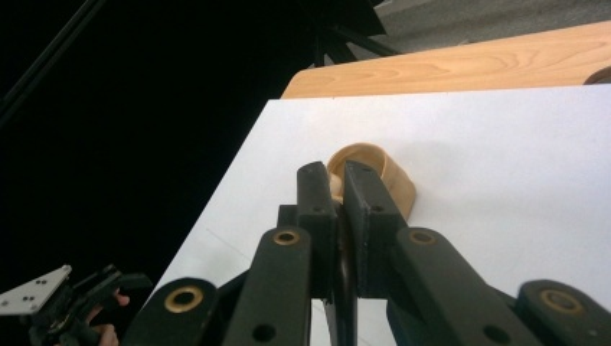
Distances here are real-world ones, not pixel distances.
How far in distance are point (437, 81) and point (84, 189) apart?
1.109 m

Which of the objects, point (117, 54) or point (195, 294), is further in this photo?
point (117, 54)

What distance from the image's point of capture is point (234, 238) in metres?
0.518

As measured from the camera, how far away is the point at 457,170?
0.329m

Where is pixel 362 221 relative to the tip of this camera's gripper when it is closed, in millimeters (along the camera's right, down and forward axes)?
(6, 6, -31)

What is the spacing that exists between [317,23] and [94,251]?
4.352 feet

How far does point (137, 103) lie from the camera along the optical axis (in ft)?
3.562

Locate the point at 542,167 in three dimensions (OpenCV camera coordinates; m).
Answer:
(0.213, -0.004, 0.278)

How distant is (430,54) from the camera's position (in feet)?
1.553

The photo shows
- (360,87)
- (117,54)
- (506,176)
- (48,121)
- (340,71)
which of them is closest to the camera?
(506,176)

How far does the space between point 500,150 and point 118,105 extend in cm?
112.5

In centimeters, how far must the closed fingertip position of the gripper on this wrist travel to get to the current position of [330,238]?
3.3

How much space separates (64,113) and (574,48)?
1.209 m

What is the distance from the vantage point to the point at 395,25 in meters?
1.703

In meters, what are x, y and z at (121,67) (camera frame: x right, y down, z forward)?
(-0.608, -0.350, 1.032)

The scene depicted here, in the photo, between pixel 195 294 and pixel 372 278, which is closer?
pixel 195 294

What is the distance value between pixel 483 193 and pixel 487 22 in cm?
134.5

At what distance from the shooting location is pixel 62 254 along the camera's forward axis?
1.027 m

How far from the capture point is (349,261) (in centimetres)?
8.5

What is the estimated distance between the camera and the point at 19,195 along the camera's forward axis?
0.930m

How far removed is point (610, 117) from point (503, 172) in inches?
3.55

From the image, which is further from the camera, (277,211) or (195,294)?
(277,211)

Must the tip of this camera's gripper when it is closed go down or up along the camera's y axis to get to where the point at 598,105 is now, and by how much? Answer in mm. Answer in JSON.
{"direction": "up", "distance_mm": 65}

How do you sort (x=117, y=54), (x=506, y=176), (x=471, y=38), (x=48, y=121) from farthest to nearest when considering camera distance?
(x=471, y=38) → (x=117, y=54) → (x=48, y=121) → (x=506, y=176)

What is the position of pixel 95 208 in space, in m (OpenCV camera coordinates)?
(-0.713, 0.122, 1.061)

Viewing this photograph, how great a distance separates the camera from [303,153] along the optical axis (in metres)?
0.516

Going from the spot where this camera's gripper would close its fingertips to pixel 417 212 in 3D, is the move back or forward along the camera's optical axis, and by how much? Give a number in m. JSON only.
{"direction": "forward", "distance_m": 0.221}
